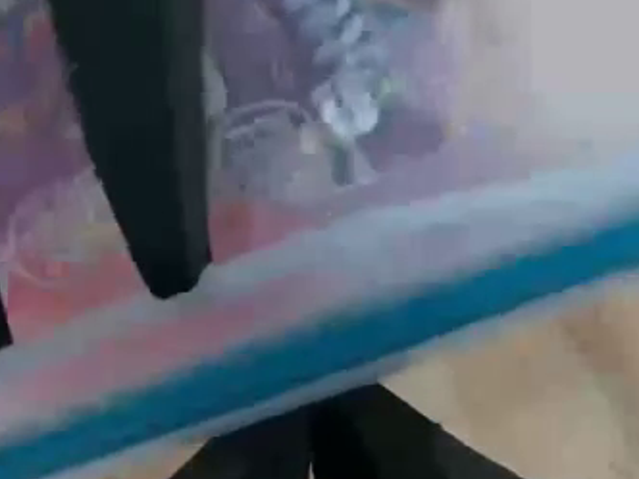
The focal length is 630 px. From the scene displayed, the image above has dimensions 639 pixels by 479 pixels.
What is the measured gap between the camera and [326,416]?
0.280ft

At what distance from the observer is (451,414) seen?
13.6 centimetres

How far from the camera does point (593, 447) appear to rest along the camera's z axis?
13.0 centimetres

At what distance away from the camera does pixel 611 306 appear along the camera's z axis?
142 millimetres

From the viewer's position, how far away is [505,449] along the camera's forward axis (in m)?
0.132

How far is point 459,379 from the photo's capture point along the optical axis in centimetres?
13.9

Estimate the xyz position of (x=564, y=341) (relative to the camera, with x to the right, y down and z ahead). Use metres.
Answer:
(0.052, 0.022, 0.140)

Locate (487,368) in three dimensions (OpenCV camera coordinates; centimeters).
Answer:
(3.6, 2.8, 13.9)

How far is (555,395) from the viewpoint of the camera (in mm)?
135

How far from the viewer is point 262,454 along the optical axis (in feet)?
0.215

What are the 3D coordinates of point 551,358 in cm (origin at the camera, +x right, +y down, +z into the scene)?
(4.9, 2.6, 13.9)

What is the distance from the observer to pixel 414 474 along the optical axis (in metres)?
0.064
